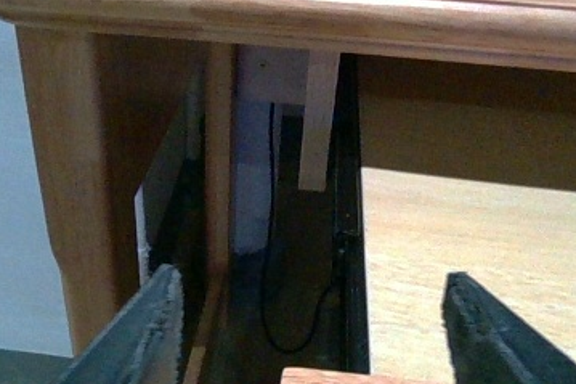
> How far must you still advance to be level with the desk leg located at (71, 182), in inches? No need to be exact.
8
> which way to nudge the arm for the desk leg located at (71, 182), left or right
left
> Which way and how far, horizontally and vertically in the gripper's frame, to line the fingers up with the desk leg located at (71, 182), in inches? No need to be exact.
left 4, then down 4
